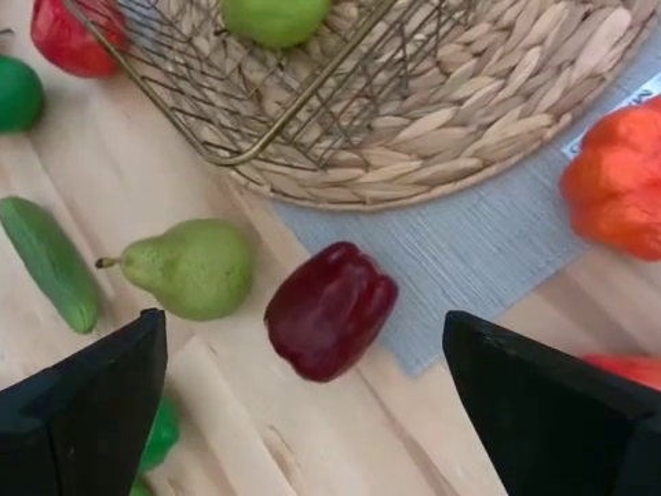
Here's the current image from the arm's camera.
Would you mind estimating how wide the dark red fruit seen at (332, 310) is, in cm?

Somewhere near 7.7 centimeters.

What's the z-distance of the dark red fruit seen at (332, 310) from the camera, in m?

0.258 meters or so.

